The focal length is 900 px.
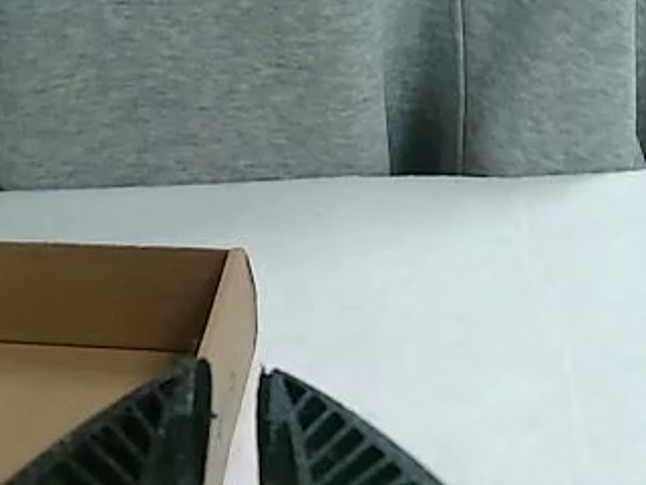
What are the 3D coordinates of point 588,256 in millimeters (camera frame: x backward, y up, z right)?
(-466, -7, 133)

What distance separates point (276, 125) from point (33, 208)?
14.9 centimetres

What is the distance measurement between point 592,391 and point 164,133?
10.82 inches

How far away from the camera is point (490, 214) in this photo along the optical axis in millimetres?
502

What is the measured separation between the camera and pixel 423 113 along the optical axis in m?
0.561

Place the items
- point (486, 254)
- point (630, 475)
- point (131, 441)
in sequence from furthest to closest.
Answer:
point (486, 254) > point (630, 475) > point (131, 441)

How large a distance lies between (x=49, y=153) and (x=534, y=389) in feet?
1.004

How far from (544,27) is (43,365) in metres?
0.325

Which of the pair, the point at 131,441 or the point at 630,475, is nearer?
the point at 131,441

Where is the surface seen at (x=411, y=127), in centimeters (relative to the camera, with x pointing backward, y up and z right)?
(-56.4, 7.0, 5.4)

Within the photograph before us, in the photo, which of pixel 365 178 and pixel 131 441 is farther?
pixel 365 178

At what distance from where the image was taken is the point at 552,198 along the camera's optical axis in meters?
0.516

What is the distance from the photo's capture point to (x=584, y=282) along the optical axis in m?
0.446

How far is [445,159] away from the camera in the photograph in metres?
0.572

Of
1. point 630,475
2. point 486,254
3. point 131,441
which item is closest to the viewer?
point 131,441

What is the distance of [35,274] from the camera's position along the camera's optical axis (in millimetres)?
386

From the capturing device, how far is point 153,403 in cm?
12.6

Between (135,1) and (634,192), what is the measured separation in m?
0.292

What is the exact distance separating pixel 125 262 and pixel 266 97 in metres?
0.165

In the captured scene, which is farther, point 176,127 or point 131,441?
point 176,127

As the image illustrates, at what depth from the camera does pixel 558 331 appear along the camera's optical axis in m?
0.413

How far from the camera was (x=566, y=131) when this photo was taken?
0.545 meters

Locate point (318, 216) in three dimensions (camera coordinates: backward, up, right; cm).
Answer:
(-50.2, 1.4, -0.2)
